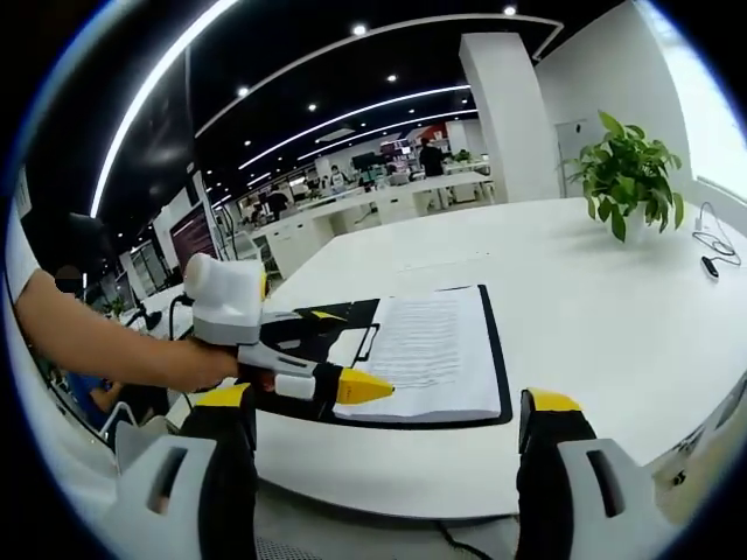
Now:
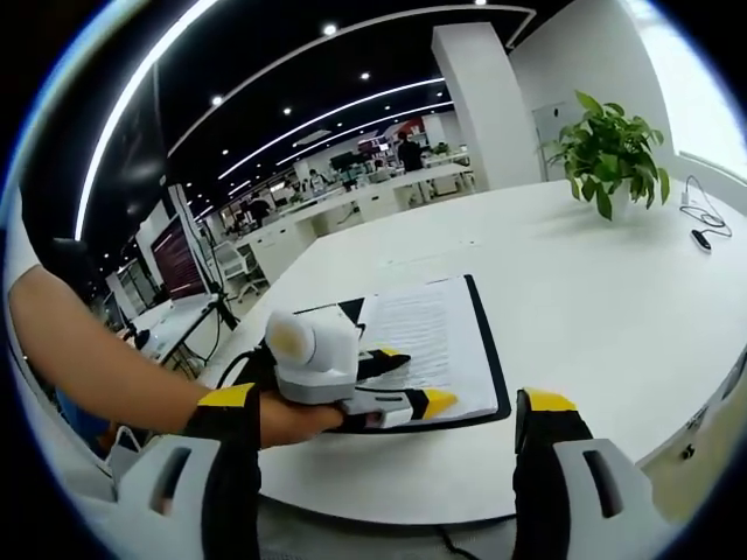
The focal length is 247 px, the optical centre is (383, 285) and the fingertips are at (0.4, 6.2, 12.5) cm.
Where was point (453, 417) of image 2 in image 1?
[457, 417]
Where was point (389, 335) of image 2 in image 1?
[402, 335]
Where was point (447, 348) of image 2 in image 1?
[457, 352]
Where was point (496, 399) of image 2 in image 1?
[499, 404]
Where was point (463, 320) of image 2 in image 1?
[474, 327]
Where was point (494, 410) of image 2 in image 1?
[497, 413]
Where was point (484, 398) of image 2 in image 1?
[488, 402]
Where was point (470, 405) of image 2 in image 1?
[474, 407]
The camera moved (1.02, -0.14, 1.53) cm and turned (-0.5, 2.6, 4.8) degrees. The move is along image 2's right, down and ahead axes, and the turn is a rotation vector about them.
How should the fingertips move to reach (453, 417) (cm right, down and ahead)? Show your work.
Match in image 1: (457, 417)
Lens distortion: too large to triangulate
Depth: about 23.4 cm
Right of the camera: about 7.6 cm
Down from the camera: about 14.3 cm
Offset = (right, down, depth) - fingertips = (7.6, 14.3, 23.4) - (0.4, 6.2, 12.5) = (7.2, 8.1, 10.9) cm
Between the fingers? no
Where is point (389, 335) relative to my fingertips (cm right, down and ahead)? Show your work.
Match in image 1: (402, 335)
Lens distortion: small
Corrected for the turn = (402, 335) rotated by (0.5, -2.6, -4.8) degrees = (395, 331)
Disparity in x = 395 - 389 = 6 px, too small to triangulate
Depth: about 39.2 cm
Right of the camera = (x - centre x) * depth / focal length = (389 - 383) * 39.2 / 247 = 1.0 cm
Down from the camera = (y - centre y) * depth / focal length = (335 - 285) * 39.2 / 247 = 7.9 cm
Offset = (right, down, depth) - fingertips = (1.0, 7.9, 39.2) - (0.4, 6.2, 12.5) = (0.6, 1.7, 26.7) cm
Between the fingers? no
